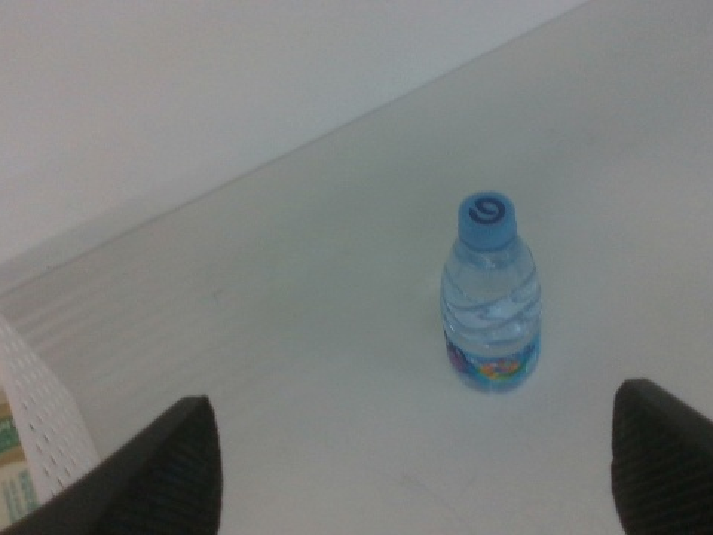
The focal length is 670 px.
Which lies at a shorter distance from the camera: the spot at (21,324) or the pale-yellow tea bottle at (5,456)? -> That's the pale-yellow tea bottle at (5,456).
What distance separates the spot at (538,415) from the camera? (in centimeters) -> 45 centimeters.
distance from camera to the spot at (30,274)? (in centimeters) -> Roughly 63 centimeters from the viewpoint.
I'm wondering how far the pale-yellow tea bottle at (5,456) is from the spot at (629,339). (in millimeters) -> It comes to 419 millimeters.
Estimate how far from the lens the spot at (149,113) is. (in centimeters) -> Depth: 58 centimeters.
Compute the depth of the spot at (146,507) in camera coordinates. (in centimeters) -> 9 centimeters from the camera.
